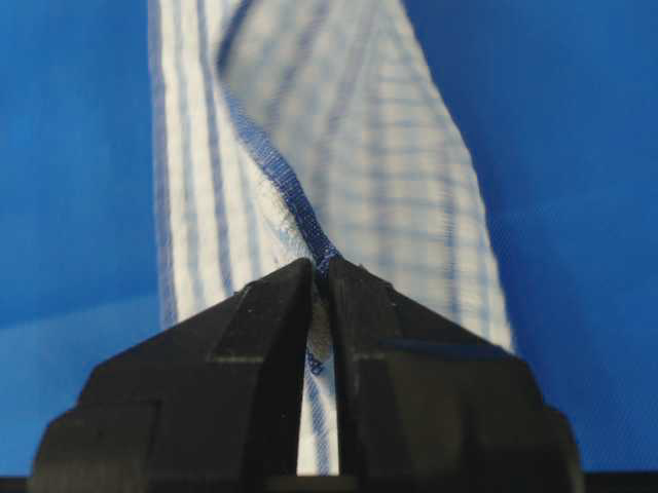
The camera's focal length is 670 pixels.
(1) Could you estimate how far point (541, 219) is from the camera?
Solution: It's 26.3 cm away.
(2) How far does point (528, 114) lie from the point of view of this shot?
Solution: It's about 28.5 cm away.
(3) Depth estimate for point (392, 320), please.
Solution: I'd say 10.3 cm.
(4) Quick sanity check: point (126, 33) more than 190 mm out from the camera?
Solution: Yes.
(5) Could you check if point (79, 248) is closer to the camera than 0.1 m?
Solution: No.
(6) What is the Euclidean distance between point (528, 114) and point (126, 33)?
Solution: Straight line: 21.8 cm.
